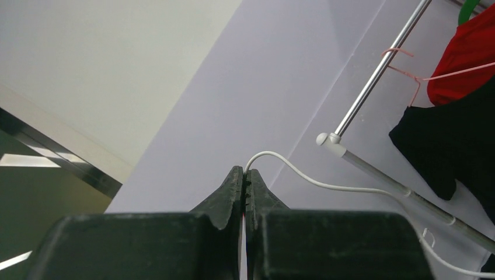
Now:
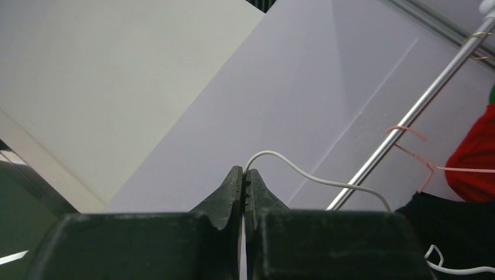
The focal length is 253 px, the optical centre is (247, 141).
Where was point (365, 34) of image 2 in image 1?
out of view
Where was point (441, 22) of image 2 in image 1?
out of view
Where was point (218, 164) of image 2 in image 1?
[235, 113]
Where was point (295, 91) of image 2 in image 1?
[294, 41]
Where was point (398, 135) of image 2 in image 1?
[390, 56]
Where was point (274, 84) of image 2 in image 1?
[275, 37]
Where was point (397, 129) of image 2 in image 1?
[389, 51]
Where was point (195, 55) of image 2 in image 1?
[195, 21]
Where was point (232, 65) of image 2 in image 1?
[235, 23]
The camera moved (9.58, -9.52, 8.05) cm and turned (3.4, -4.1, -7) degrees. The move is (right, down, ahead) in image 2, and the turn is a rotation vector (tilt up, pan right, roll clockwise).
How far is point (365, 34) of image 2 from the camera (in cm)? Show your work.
In image 1: out of view, so can't triangulate
Depth ≈ 65.5 cm
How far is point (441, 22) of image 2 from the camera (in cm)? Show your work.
In image 1: out of view, so can't triangulate
Depth ≈ 61.8 cm
